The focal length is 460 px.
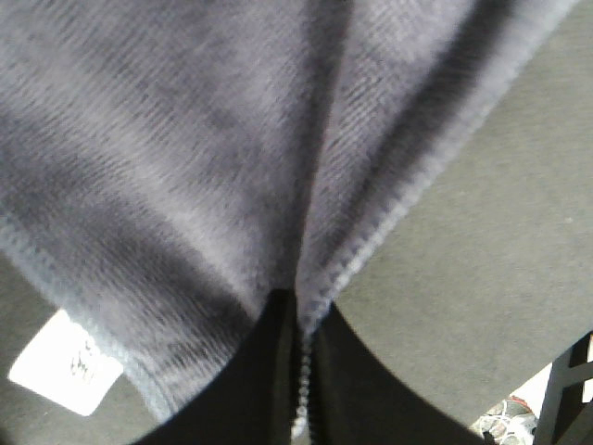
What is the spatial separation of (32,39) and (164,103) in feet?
0.096

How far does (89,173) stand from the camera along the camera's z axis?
0.112 m

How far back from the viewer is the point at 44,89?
0.102m

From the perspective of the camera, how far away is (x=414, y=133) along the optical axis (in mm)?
129

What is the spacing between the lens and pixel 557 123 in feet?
0.456

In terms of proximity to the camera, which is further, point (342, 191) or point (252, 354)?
point (342, 191)

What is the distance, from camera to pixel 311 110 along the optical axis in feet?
0.404

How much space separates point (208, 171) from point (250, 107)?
0.021m

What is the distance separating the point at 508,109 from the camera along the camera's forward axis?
13.3cm

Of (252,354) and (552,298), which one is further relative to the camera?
(552,298)

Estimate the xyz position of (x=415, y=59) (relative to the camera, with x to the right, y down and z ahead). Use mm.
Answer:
(32, -38, 123)

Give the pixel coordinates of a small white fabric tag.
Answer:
(65, 362)

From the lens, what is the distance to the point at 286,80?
0.117 meters

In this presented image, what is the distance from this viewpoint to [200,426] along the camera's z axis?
0.063 metres

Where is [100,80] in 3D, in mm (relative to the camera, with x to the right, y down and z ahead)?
(-44, -28, 105)

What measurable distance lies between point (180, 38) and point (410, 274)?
4.40 inches

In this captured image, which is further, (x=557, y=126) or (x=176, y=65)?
(x=557, y=126)

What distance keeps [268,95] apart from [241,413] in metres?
0.078
